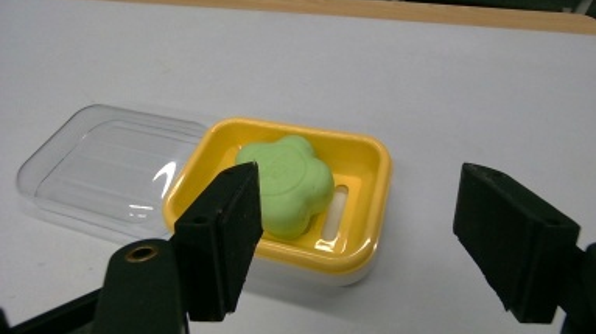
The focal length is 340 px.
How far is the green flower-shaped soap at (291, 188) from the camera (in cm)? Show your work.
Real size ≈ 5.7 cm
Edges: (274, 142), (307, 229)
Size in the image = √((307 − 274)² + (229 − 142)²) = 93 px
Distance from the camera = focal length × real size / size in the image = 340 × 5.7 / 93 = 20.8 cm
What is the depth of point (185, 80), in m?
0.332
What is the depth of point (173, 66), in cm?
34.7
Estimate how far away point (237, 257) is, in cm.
7.9
